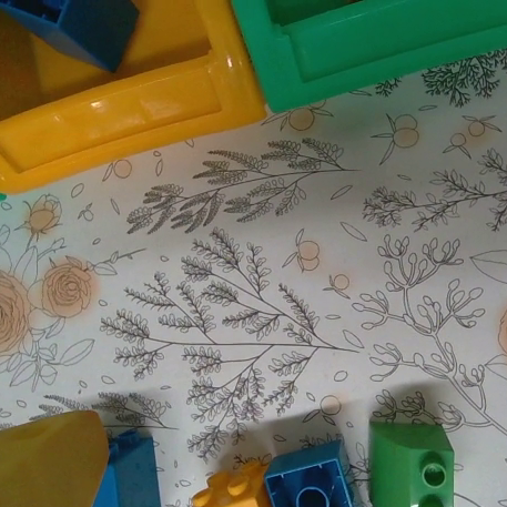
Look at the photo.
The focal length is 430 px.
### If the yellow lego at (235, 505) drifted to the right in the image and the small blue studded plastic brick at (314, 496) didn't move, would the two get closer horizontally?
yes

### If the wrist rolled 180 degrees so the camera is upside down, would the yellow lego at (235, 505) show up to the left or right of the small blue studded plastic brick at (314, 496)?
right

### Which side edge of the image, right or left, would the orange bin at (44, 117) reach if pushed sideways along the longest route out?
right

